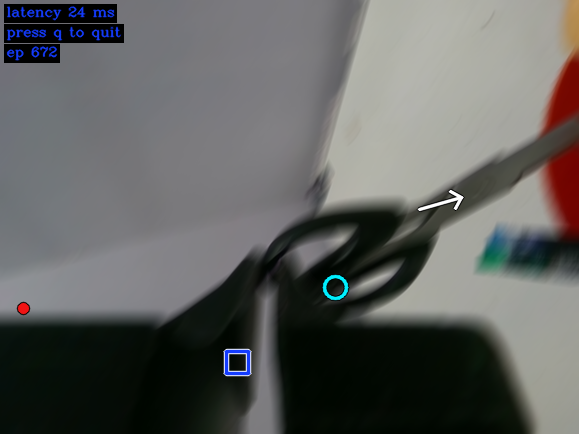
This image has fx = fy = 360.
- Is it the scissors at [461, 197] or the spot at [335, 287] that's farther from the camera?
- The spot at [335, 287]
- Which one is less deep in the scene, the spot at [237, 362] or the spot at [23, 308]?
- The spot at [237, 362]
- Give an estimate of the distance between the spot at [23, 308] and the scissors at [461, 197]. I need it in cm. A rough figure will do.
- 81 centimetres
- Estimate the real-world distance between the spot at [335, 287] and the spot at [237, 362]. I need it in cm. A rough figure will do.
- 9 centimetres
